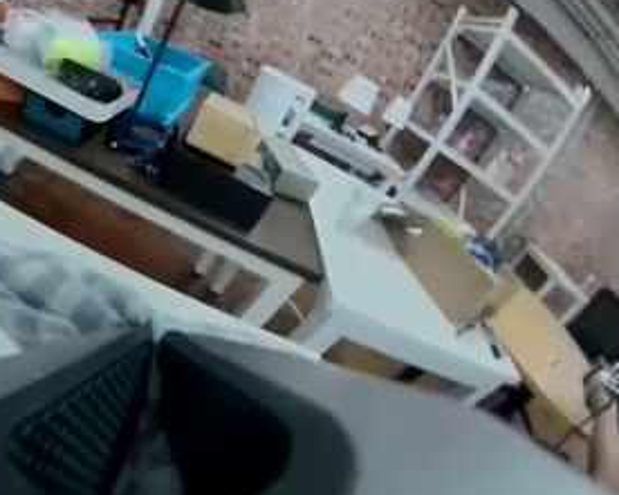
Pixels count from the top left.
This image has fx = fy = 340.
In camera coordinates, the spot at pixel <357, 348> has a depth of 1947 mm.
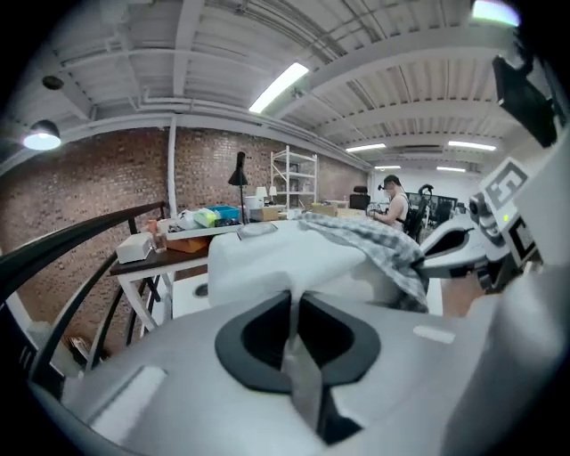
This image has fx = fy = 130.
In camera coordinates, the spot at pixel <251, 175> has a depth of 2901 mm.
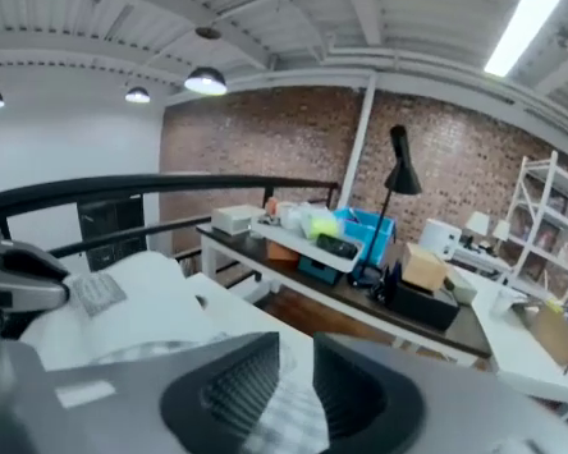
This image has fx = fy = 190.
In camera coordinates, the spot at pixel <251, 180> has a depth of 1188 mm.
